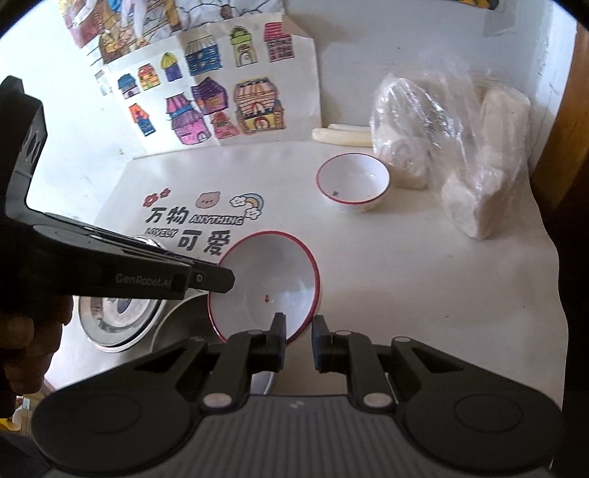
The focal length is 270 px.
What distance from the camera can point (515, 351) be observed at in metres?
0.198

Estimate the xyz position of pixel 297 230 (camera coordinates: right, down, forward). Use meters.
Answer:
(0.000, -0.030, 0.328)

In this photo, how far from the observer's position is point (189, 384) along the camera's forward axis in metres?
0.067

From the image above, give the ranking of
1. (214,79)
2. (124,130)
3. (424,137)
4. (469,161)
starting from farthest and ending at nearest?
(124,130), (214,79), (424,137), (469,161)

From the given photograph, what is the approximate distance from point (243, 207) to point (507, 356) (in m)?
0.368

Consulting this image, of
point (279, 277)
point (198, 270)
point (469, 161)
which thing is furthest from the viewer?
point (469, 161)

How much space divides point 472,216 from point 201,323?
30.8cm

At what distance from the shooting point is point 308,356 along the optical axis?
9.78 inches

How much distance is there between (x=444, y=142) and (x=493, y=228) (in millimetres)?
115

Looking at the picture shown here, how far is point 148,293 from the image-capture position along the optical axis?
0.111m

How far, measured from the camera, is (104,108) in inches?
15.46

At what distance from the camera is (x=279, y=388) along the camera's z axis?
9.32 inches

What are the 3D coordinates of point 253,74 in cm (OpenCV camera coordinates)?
(-6.6, -26.7, 33.7)

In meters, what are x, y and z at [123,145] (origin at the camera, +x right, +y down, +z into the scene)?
(-0.392, -0.246, 0.483)

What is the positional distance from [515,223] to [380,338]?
9.23 inches

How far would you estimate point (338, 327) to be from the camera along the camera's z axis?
0.258m

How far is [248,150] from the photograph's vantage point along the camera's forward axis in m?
0.434

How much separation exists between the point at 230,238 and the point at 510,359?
1.159 ft

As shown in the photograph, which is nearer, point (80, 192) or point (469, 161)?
point (469, 161)

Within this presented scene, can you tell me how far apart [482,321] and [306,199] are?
0.843 feet

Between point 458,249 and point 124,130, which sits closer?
point 458,249

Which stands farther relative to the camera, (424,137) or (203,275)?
(424,137)

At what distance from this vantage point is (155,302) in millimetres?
276
